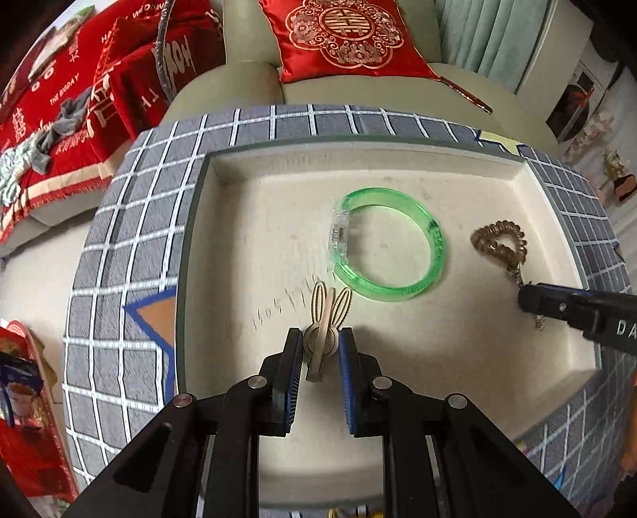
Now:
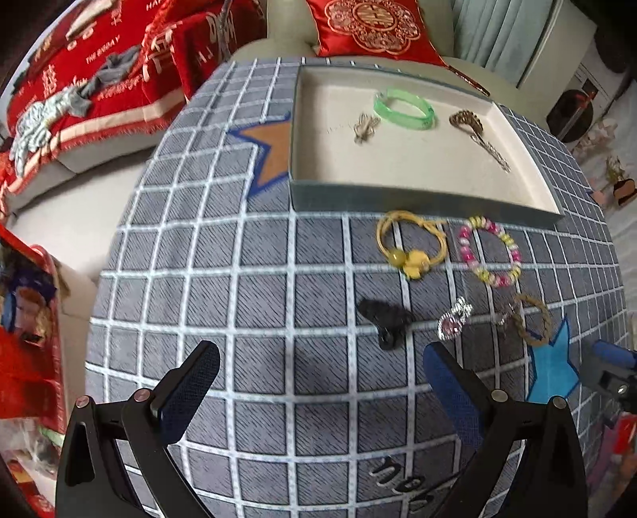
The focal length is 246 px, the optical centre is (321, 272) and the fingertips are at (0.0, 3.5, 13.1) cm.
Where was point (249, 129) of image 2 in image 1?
[147, 305]
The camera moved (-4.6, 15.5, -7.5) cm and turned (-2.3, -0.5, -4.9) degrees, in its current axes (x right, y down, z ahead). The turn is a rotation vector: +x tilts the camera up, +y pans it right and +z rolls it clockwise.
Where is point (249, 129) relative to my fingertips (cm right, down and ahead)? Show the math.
Same point in image 1: (147, 305)
Lens distortion: too large to triangulate
Depth ≈ 21.7 cm
Right of the camera ≈ -7.5 cm
Down from the camera ≈ -14.9 cm
Offset = (right, down, depth) - fingertips = (-7.5, -14.9, 21.7) - (0.0, 3.5, 13.1) = (-7.5, -18.4, 8.6) cm
Is that point where the fingertips would close? no
